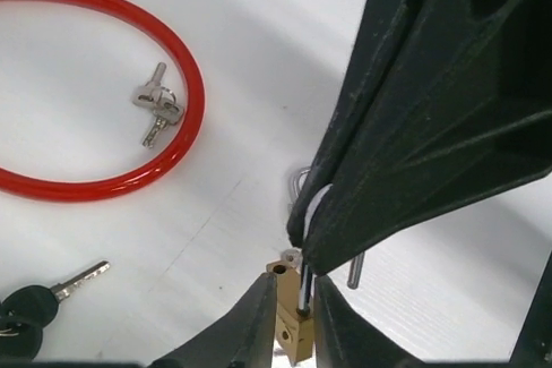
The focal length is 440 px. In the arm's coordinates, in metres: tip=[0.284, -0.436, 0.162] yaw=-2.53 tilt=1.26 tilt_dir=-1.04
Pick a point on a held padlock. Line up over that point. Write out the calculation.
Held padlock: at (299, 340)
Going straight down, the gripper lands at: (292, 283)
Offset right in the picture ≈ 0.007 m
Offset up in the picture ≈ -0.017 m
Picture right, in the arm's axes = (cos(yaw), sin(yaw)) = (cos(-2.53), sin(-2.53)) = (-0.819, -0.574)
Picture up, in the arm's axes = (-sin(yaw), cos(yaw)) = (0.574, -0.819)
Move = offset right × picture right + offset up × picture up = 0.007 × (-0.819, -0.574) + (-0.017) × (0.574, -0.819) = (-0.015, 0.010) m
New position = tip + move = (0.284, -0.436) + (-0.015, 0.010) = (0.269, -0.426) m
Distance to move = √((-0.015)² + 0.010²) = 0.018 m
Lined up before moving (within 0.02 m)? 0.018 < 0.02, so yes
